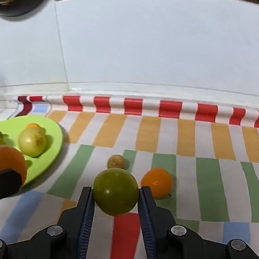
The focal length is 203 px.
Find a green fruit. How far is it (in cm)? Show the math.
Pixel: (115, 191)
Endpoints: (105, 170), (126, 213)
Size in the image = sqrt((126 - 105)^2 + (213 - 170)^2) = 48 px
Actual size: about 2.8 cm
Distance = focal length * actual size / size in the image = 203 * 2.8 / 48 = 11.8 cm
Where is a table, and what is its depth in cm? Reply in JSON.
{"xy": [228, 175], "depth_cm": 26.6}
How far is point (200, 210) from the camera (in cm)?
22.7
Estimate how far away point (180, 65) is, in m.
0.352
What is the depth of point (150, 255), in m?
0.076
